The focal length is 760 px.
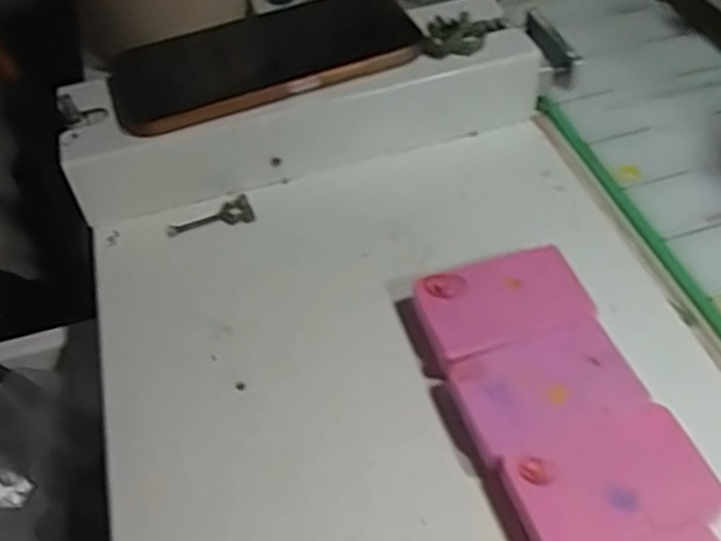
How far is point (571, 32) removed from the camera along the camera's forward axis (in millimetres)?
484

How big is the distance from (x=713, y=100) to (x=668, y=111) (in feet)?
0.099

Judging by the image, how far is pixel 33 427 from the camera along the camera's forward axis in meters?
0.379

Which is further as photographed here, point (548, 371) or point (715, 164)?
point (715, 164)

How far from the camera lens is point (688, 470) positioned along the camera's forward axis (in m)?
0.273

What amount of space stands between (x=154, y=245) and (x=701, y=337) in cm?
26.7

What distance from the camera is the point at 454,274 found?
33.8 centimetres

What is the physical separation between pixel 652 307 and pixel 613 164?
0.090m

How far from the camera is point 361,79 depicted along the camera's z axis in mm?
403

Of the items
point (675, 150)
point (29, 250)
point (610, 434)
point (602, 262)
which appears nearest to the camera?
point (610, 434)

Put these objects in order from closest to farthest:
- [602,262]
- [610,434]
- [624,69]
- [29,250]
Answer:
[610,434]
[602,262]
[624,69]
[29,250]

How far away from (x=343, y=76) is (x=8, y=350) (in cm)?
23.1

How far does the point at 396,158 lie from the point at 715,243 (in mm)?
170

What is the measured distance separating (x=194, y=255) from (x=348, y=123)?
10.7 centimetres

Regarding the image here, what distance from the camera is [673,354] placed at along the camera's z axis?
32.3 centimetres

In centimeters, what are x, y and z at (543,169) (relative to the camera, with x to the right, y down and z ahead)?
(9.9, -5.5, 40.7)

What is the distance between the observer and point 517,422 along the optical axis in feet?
0.953

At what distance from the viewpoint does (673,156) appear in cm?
39.8

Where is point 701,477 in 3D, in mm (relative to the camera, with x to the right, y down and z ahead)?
(121, 73, 271)

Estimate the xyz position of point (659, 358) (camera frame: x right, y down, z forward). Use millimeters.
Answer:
(125, 37, 319)

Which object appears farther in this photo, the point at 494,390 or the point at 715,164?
the point at 715,164

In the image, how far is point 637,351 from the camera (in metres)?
0.319

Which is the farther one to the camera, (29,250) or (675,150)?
(29,250)
